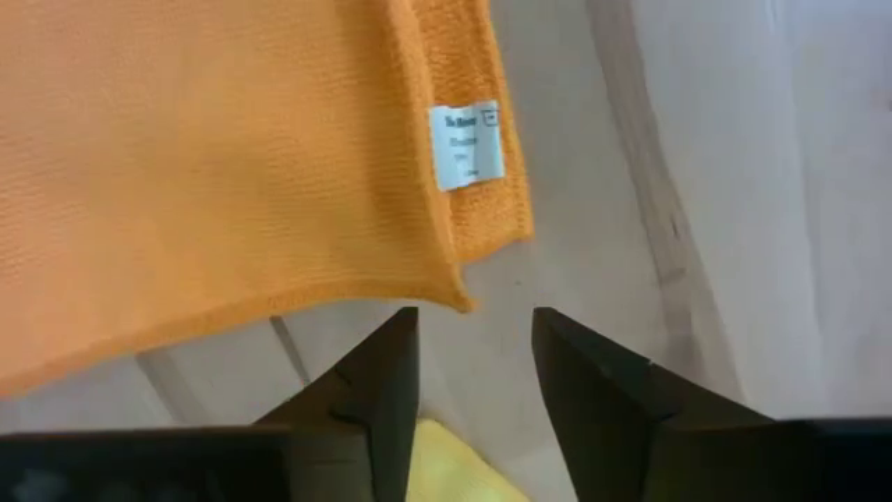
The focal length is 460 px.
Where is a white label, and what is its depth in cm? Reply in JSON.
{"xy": [463, 144], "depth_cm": 12.5}
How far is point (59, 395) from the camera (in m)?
0.142
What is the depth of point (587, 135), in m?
0.136
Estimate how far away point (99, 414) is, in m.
0.145
